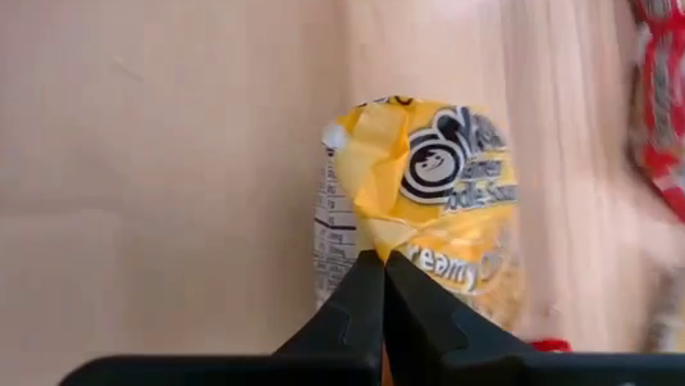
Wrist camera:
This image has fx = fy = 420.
Is the spot at pixel (560,134) in excess of 38 centimetres from the lens? Return a boolean.
=> False
Estimate depth: the yellow Maruchan noodle packet @ (432,205). No need to be exact. Tell me briefly.
=> Looks like 12 centimetres.
Let me know the depth of the spot at pixel (120,96). No need to be exact. Tell me briefly.
=> That's 14 centimetres.
